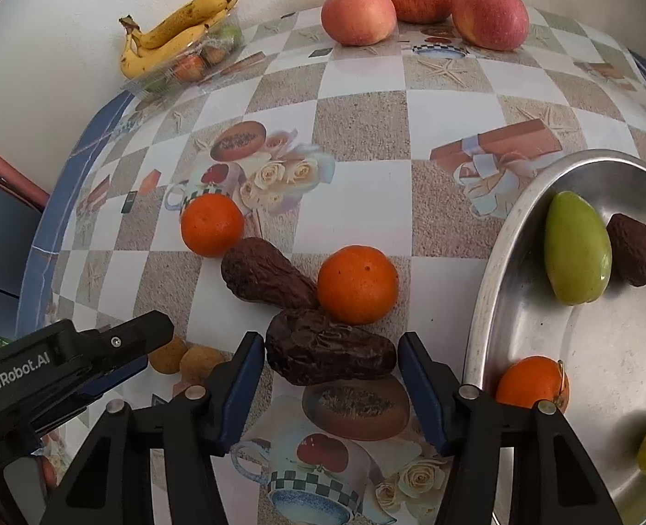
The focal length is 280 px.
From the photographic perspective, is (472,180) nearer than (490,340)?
No

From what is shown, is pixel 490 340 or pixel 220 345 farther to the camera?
pixel 220 345

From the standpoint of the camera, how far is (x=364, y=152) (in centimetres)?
16.5

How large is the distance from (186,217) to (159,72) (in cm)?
28.1

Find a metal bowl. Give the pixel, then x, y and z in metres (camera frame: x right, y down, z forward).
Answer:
(491, 280), at (0.063, 0.007, 0.093)

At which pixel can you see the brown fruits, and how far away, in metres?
(201, 363), 0.133 metres

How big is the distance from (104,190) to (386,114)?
0.325 m

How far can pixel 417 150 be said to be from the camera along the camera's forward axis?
0.154 meters

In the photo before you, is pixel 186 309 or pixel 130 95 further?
pixel 130 95

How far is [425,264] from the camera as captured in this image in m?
0.135

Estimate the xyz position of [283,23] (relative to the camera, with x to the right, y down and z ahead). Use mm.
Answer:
(-56, -330, 284)

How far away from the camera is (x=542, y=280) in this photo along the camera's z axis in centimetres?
11.0

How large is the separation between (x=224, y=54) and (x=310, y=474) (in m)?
0.432

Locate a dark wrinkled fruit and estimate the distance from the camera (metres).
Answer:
(330, 354), 0.103 metres

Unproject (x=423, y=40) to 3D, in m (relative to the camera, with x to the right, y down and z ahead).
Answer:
(0.094, -0.212, 0.195)

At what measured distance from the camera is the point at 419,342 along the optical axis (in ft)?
0.328

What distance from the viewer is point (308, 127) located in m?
0.184

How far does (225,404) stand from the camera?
0.071 meters

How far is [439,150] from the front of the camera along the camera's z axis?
5.89 inches

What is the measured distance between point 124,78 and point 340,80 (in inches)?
13.57
